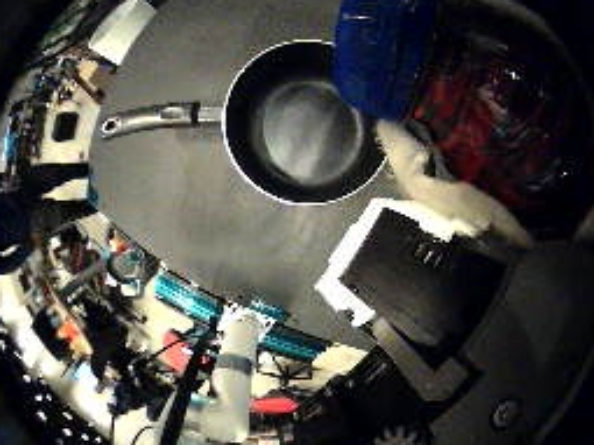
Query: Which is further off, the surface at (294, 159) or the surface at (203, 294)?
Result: The surface at (203, 294)
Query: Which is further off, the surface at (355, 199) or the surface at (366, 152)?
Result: The surface at (355, 199)
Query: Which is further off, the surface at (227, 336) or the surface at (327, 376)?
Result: The surface at (327, 376)
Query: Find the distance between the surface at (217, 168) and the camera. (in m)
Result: 0.276 m
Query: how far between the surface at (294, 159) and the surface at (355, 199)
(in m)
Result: 0.119 m
